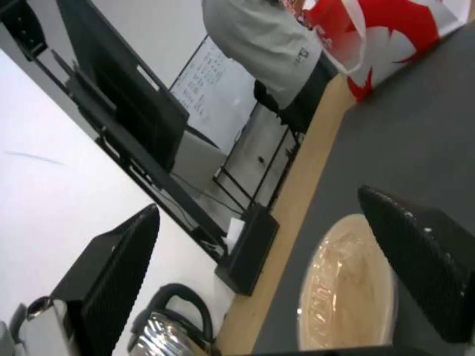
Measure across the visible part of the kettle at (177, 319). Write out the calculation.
Physical size ≈ 20.0 cm
Edges: (135, 319), (211, 319)
Size in the image = 211 - 135 = 76 px
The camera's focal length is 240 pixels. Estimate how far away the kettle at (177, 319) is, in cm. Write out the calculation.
Depth = focal length × physical size / size in the image = 240 × 20.0 / 76 = 63.2 cm
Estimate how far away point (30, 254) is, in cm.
61.1
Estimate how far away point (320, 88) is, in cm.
124.5
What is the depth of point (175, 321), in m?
0.623
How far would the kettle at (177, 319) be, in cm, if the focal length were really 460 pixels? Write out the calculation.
Depth = focal length × physical size / size in the image = 460 × 20.0 / 76 = 121.1 cm
